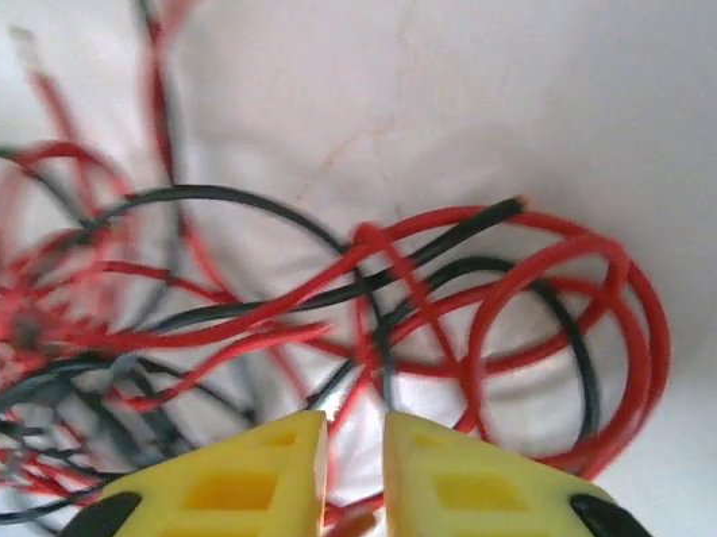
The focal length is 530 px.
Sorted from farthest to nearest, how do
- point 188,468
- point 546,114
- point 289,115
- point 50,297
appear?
point 50,297 → point 289,115 → point 546,114 → point 188,468

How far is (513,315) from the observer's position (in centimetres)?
11.0

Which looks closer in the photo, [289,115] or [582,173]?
[582,173]

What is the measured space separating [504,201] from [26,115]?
0.148 m

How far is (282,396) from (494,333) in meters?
0.065

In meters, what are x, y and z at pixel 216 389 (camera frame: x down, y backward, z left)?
(0.036, -0.160, 0.043)

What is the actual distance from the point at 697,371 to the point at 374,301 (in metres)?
0.064

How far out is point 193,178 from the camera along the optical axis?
137 millimetres

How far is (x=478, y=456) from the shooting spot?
0.247 ft

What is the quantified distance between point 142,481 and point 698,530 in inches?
4.18

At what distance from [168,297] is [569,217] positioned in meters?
0.113

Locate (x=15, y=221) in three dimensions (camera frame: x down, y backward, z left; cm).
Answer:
(-1.6, -18.2, 12.0)

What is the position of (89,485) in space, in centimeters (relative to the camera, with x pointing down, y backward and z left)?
(7.7, -18.9, 9.6)

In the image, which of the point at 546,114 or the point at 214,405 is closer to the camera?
the point at 546,114

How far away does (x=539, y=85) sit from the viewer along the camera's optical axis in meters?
0.093

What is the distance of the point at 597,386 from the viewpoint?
10.5 cm

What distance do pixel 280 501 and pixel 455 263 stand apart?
62 mm

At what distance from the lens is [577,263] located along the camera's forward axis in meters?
0.100

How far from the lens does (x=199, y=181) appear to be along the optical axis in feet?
0.449

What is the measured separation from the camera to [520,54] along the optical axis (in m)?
0.093

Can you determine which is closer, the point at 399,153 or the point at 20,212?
the point at 399,153

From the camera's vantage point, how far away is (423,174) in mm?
109

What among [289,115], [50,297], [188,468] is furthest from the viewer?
[50,297]
